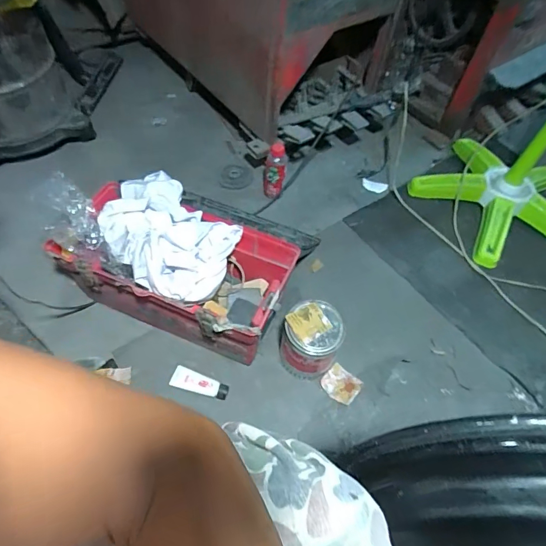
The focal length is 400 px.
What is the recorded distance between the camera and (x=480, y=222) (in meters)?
1.00

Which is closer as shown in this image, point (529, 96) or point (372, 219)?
point (372, 219)

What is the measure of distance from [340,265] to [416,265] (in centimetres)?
19.1

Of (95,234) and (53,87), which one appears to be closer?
(95,234)

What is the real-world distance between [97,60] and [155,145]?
1.624ft

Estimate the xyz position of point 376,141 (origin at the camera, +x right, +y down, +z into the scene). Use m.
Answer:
(0.311, -0.394, 1.193)

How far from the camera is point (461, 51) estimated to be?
3.850ft

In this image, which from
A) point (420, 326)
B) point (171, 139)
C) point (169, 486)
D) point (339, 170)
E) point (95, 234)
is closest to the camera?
point (169, 486)

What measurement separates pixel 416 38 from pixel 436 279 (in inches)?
29.50

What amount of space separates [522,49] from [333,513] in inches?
49.87

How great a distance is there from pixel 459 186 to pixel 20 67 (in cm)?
111.2

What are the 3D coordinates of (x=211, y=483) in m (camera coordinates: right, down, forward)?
(-0.030, 0.104, 0.196)

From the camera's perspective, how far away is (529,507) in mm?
259

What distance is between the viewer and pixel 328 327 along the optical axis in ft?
2.24

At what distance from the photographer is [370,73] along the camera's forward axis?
3.542ft

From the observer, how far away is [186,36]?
1.34m

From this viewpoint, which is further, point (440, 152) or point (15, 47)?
point (440, 152)

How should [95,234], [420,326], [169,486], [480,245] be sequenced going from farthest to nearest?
1. [480,245]
2. [420,326]
3. [95,234]
4. [169,486]

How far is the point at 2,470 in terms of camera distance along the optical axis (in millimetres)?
143

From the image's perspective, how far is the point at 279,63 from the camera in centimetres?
82.5

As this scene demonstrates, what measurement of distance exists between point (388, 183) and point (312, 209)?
23.4 centimetres

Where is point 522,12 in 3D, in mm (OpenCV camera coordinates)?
(570, -596, 908)

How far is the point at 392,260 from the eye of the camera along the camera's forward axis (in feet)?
3.08
